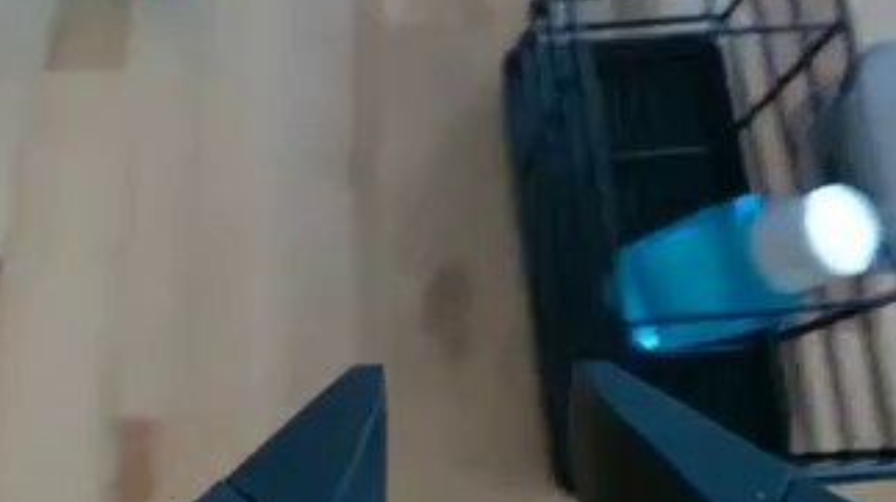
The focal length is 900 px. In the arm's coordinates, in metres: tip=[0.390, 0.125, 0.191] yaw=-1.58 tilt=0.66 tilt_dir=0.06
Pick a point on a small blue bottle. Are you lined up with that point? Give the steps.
Small blue bottle: pixel (739, 264)
Going straight down, the gripper lands at: (470, 467)
Offset right in the picture: about 0.072 m
Offset up in the picture: about 0.051 m
Picture right, in the arm's axes = (cos(yaw), sin(yaw)) = (cos(-1.58), sin(-1.58)) = (-0.009, -1.000)
Picture up, in the arm's axes = (-sin(yaw), cos(yaw)) = (1.000, -0.009)
Move = offset right * picture right + offset up * picture up = 0.072 * (-0.009, -1.000) + 0.051 * (1.000, -0.009) = (0.050, -0.072) m
Goal = tip + move = (0.390, 0.125) + (0.050, -0.072) = (0.440, 0.053) m
Distance to move = sqrt(0.050^2 + (-0.072)^2) = 0.088 m
Lined up (within 0.02 m)? 0.088 >= 0.02, so no
